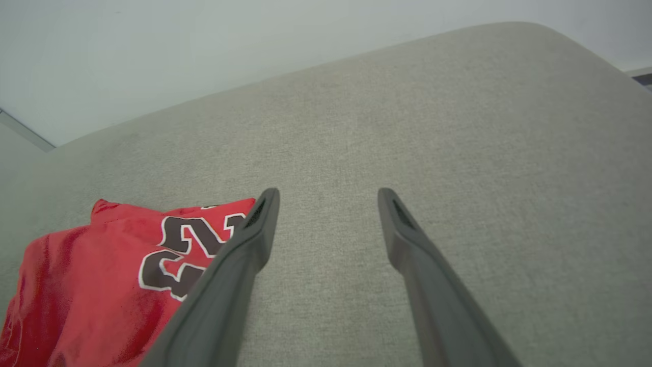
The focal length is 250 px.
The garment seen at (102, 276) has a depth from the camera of 205 millimetres.
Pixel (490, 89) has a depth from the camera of 273 millimetres.
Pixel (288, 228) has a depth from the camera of 226 millimetres.
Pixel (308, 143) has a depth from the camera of 288 millimetres.
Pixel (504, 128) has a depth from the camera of 237 millimetres.
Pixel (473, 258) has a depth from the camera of 178 millimetres.
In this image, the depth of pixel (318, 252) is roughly 208 millimetres.
